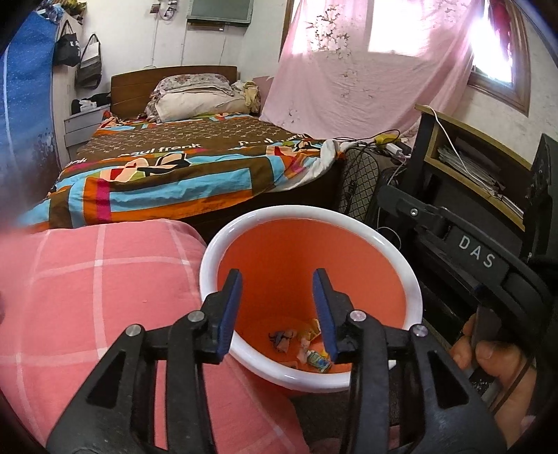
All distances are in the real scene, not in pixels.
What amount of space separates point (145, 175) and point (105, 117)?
1.686 meters

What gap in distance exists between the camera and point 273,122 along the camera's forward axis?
1469 mm

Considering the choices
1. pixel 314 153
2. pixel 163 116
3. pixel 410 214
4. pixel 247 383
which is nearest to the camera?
pixel 410 214

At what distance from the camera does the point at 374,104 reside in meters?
0.877

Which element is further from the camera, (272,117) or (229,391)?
(272,117)

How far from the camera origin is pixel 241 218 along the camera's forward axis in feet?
0.980

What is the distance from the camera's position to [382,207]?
143 mm

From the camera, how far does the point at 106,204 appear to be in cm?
40.9

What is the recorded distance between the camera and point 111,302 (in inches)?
5.38

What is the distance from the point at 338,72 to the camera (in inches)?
39.39

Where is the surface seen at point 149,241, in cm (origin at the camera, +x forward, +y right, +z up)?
(23.0, -15.4, -2.3)

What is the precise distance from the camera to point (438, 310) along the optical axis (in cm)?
64.0

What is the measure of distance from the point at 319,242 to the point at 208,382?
10.84 inches

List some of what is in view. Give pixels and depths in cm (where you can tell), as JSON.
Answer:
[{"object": "pink checked cover", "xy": [87, 279]}, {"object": "colourful quilt", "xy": [181, 168], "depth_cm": 52.9}, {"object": "pink curtain", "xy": [366, 70], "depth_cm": 84.4}]

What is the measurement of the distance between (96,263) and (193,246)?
0.450 feet

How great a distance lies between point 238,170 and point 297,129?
3.045 ft

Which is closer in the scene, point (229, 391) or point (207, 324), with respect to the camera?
point (207, 324)

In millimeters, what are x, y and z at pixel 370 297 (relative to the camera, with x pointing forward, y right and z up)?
(301, 151, -117)
